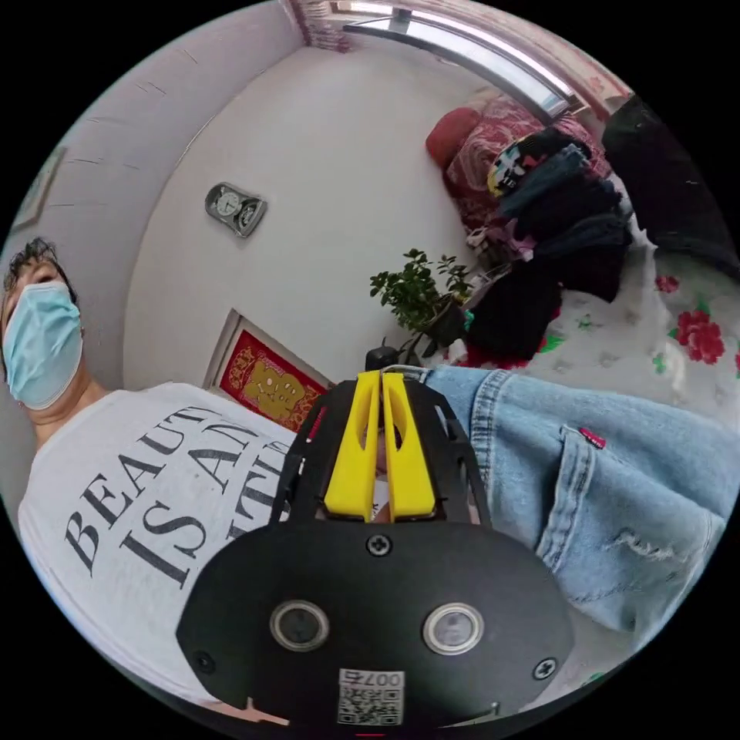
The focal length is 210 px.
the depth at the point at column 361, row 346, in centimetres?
The point at column 361, row 346 sits about 150.5 cm away.
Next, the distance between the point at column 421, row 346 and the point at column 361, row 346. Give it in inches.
It's about 16.7 in.
